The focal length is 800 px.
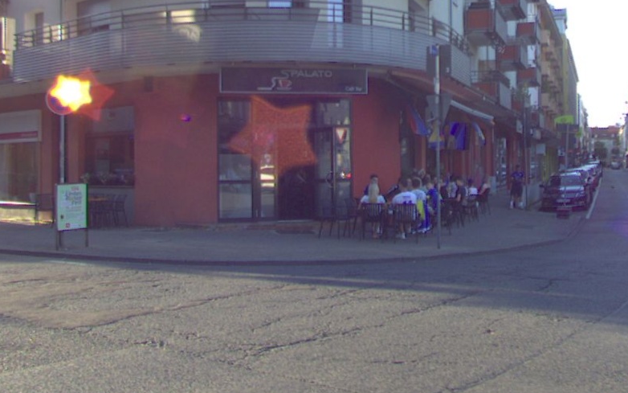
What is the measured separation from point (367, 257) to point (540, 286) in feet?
14.9

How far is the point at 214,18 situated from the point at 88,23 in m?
3.62

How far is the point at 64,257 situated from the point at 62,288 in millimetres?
4480

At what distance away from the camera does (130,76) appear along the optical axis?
19.6 meters

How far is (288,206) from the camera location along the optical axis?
23.3 metres

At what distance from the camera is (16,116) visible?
24906mm

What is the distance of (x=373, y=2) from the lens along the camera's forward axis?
66.1 feet

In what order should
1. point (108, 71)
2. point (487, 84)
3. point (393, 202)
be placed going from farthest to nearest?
1. point (487, 84)
2. point (108, 71)
3. point (393, 202)

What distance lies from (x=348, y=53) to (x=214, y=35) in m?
3.05

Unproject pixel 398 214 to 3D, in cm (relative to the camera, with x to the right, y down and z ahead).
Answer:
(175, 35, 1645)

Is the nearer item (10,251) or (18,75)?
(10,251)

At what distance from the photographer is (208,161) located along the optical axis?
1942 cm

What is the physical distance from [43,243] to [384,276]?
9.06 metres

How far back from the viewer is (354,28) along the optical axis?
18.2 metres

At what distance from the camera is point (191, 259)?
14.8 meters

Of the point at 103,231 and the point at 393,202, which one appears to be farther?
the point at 103,231

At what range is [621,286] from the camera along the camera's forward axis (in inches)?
412

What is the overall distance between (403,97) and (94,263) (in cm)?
901

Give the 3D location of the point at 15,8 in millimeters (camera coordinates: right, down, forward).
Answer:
(-9088, -5608, 24755)

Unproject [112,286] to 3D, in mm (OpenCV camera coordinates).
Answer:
(-2763, 1194, 11344)

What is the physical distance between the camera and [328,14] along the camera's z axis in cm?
1925

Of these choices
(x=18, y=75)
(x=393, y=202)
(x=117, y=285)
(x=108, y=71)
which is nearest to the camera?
(x=117, y=285)
